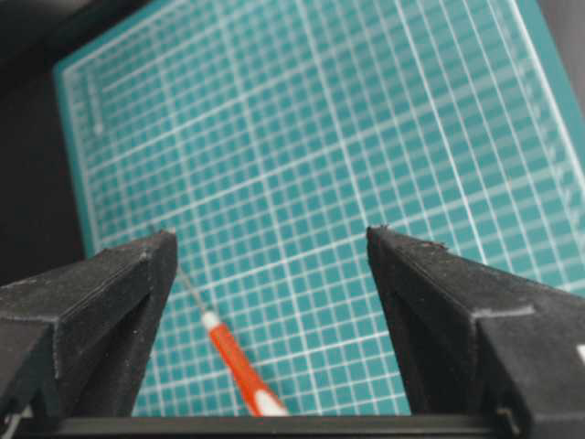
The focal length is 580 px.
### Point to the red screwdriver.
(x=233, y=361)

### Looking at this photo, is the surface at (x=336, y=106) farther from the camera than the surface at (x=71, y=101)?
Nope.

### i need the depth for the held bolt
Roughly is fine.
Not in this picture.

